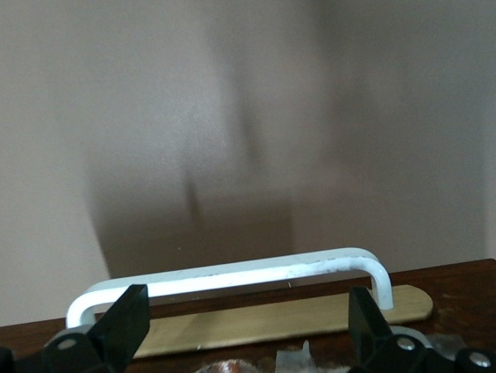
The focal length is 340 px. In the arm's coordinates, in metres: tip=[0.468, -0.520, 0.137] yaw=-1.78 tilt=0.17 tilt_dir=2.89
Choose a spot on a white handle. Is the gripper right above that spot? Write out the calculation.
White handle: at (314, 263)
Going straight down, the gripper lands at: (251, 280)
Error right in the picture ≈ 0.032 m
Error up in the picture ≈ 0.008 m
Picture right, in the arm's axes = (cos(yaw), sin(yaw)) = (cos(-1.78), sin(-1.78)) = (-0.208, -0.978)
Picture up, in the arm's axes = (-sin(yaw), cos(yaw)) = (0.978, -0.208)
Move = error right × picture right + error up × picture up = 0.032 × (-0.208, -0.978) + 0.008 × (0.978, -0.208) = (0.001, -0.033) m
New position = tip + move = (0.468, -0.520) + (0.001, -0.033) = (0.469, -0.553) m
Length of the move = √(0.001² + (-0.033)²) = 0.033 m
Lined up (within 0.02 m)? 0.033 ≥ 0.02, so no
